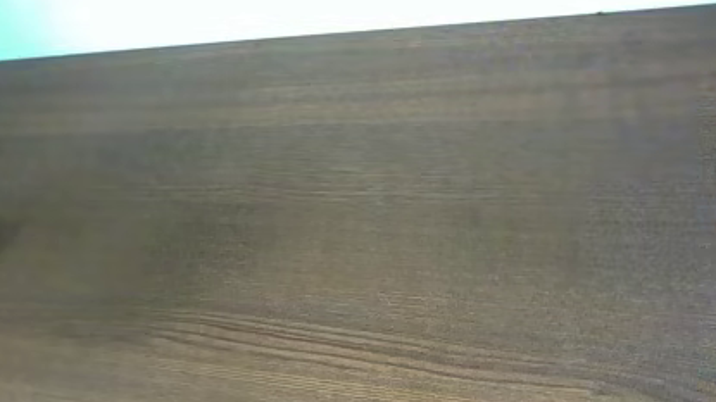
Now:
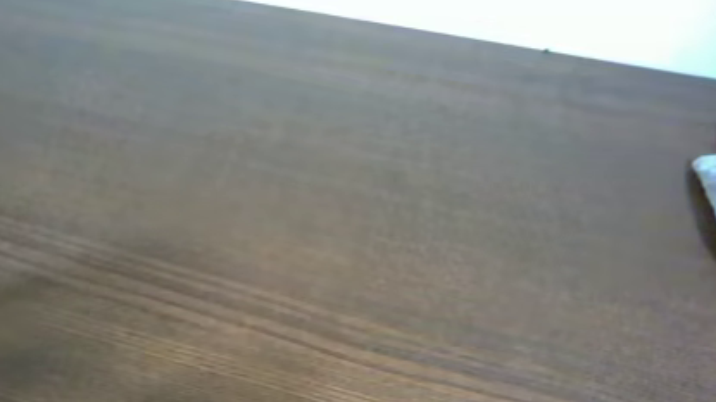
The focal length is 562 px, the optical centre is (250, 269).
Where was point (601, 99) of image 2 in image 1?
[649, 67]
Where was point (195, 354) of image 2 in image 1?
[364, 389]
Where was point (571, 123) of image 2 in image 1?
[619, 109]
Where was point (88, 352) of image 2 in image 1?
[304, 399]
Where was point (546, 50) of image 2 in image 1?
[599, 13]
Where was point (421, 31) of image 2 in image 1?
[479, 24]
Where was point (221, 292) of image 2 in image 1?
[369, 342]
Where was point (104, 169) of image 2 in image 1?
[269, 257]
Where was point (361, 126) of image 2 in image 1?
[440, 164]
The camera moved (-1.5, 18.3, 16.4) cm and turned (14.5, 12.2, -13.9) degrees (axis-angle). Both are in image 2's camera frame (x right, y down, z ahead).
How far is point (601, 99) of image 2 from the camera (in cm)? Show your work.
Same point in image 1: (649, 67)
Lens distortion: small
With the camera's turn undone = (649, 67) rotated by (-14.5, -12.2, 13.9) degrees = (496, 302)
Shift in y = 302 − 99 = 203 px
Pixels from centre = 302 − 269 = 33 px
Depth = (focal length × move down − pixels from centre × move ahead) / shift = (562 × 18.3 − 33 × 16.4) / 203 = (10284.6 − 541.2) / 203 = 9743.4 / 203 = 48.0 cm
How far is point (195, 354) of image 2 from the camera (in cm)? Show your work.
Same point in image 1: (364, 389)
Lens distortion: small
With the camera's turn undone = (364, 389) rotated by (-14.5, -12.2, 13.9) degrees = (196, 558)
Shift in y = 558 − 354 = 204 px
Pixels from centre = 558 − 269 = 289 px
Depth = (focal length × move down − pixels from centre × move ahead) / shift = (562 × 18.3 − 289 × 16.4) / 204 = (10284.6 − 4739.6) / 204 = 5545 / 204 = 27.2 cm
